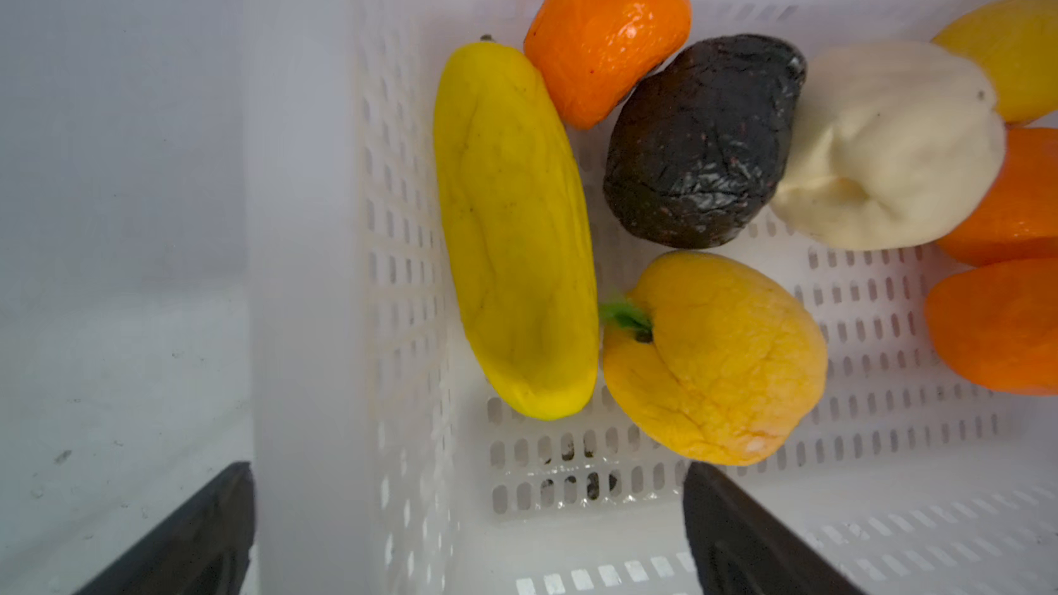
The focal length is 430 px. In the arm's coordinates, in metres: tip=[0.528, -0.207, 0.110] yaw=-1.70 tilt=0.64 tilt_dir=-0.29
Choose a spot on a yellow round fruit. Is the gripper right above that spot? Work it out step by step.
Yellow round fruit: at (715, 348)
Going straight down, the gripper lands at: (446, 416)
Offset right in the image ≈ 0.073 m
Offset up in the image ≈ 0.027 m
Image right, in the arm's axes = (cos(yaw), sin(yaw)) = (cos(-1.70), sin(-1.70)) = (-0.129, -0.992)
Image up, in the arm's axes = (-sin(yaw), cos(yaw)) = (0.992, -0.129)
Move = offset right × image right + offset up × image up = 0.073 × (-0.129, -0.992) + 0.027 × (0.992, -0.129) = (0.017, -0.076) m
New position = tip + move = (0.528, -0.207) + (0.017, -0.076) = (0.545, -0.283) m
Length of the move = √(0.017² + (-0.076)²) = 0.078 m
Lined up (within 0.02 m)? 0.078 ≥ 0.02, so no
